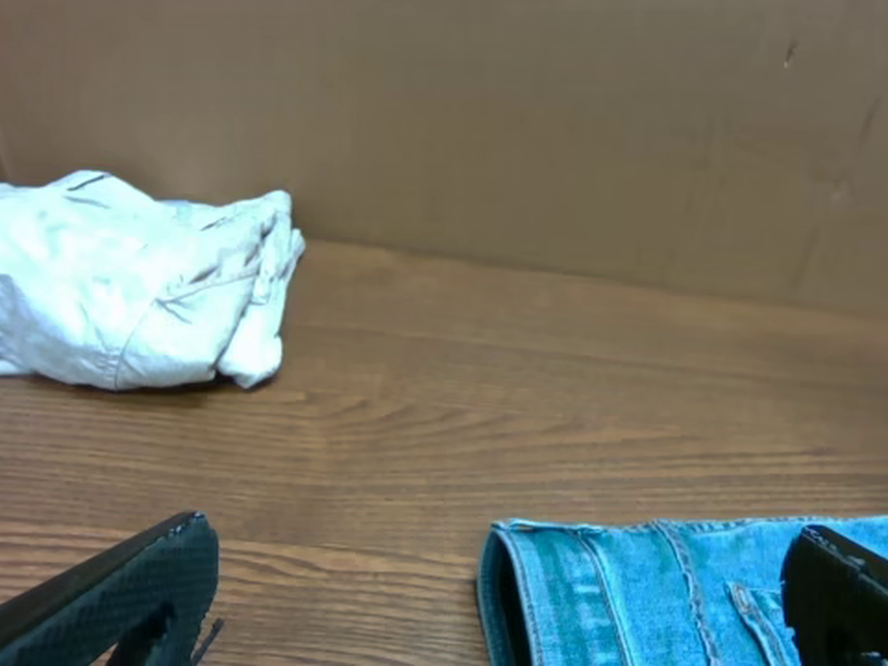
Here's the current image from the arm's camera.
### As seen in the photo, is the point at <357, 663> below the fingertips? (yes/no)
Yes.

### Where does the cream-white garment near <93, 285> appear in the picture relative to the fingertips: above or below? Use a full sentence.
In the picture, the cream-white garment near <93, 285> is above the fingertips.

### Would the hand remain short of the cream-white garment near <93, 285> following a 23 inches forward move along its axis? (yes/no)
no

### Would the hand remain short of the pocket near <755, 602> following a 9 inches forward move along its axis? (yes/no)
no

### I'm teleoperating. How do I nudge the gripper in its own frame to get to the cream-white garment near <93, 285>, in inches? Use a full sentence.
The fingertips will meet the cream-white garment near <93, 285> after a gripper-frame move of 9.9 inches to the left, 2.4 inches down and 10.5 inches forward.

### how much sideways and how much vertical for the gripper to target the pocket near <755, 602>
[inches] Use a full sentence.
Getting the TCP in line with the pocket near <755, 602> takes 4.5 inches to the right and 6.2 inches down.

